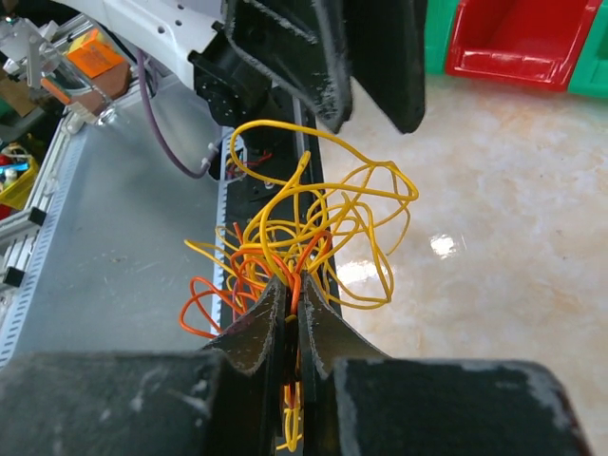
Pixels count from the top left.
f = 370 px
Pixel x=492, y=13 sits 0.41 m from the camera.
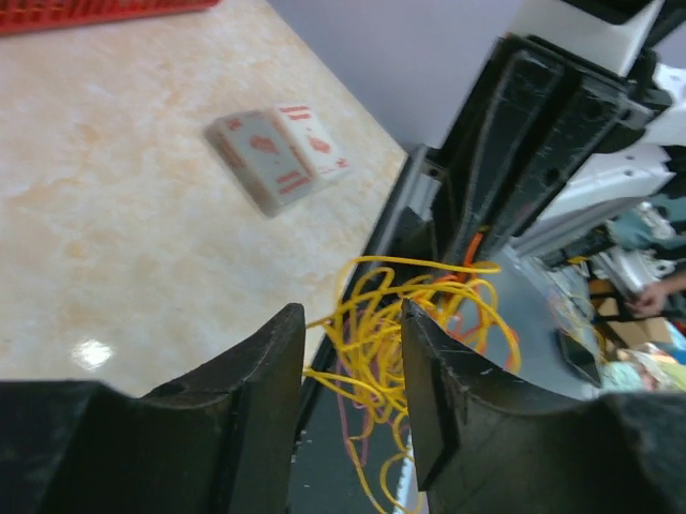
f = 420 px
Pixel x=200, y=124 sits 0.44 m from the camera.
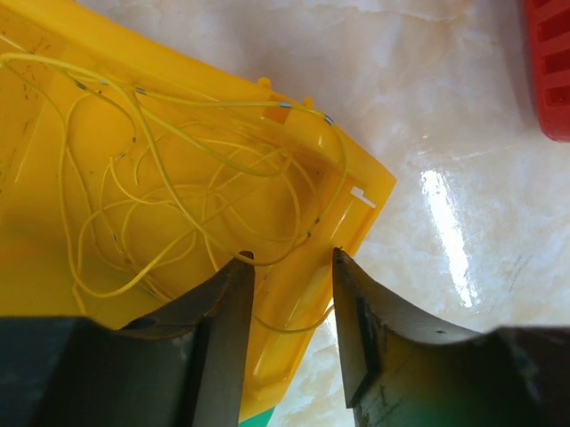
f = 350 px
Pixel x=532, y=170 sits 0.18 m from the camera.
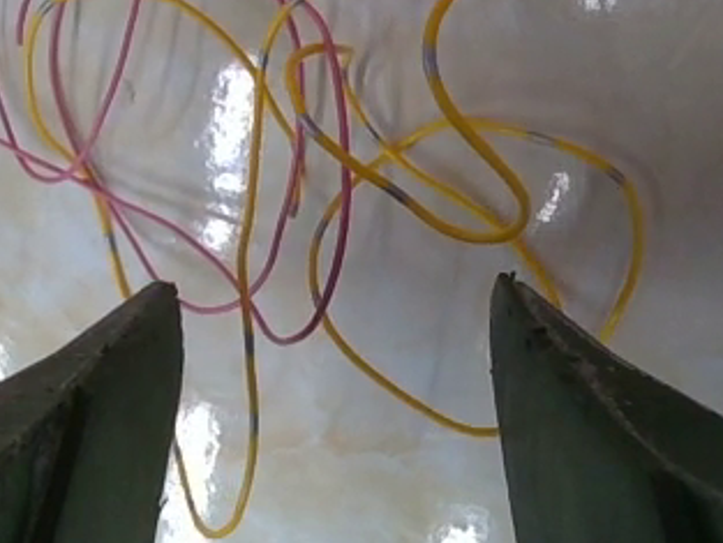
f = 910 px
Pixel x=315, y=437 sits 0.19 m from the camera.
